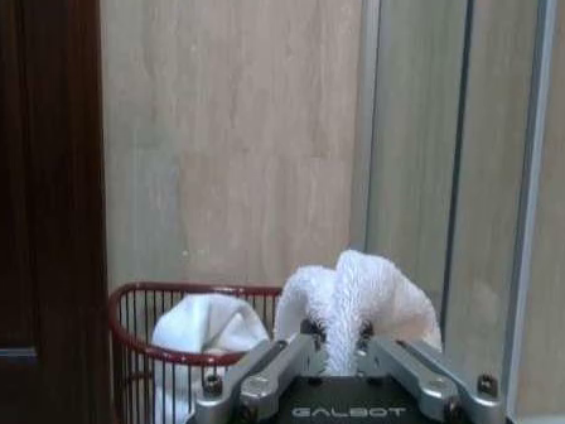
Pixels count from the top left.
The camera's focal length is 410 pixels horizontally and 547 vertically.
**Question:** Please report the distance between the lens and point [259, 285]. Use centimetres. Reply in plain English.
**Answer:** The estimated depth of point [259, 285] from the camera is 85.9 cm.

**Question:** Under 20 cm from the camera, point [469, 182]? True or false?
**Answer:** false

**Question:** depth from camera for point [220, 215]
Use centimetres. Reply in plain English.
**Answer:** The depth at point [220, 215] is 83.5 cm.

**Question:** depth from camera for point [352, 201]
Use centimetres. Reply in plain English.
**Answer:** The depth of point [352, 201] is 81.4 cm.

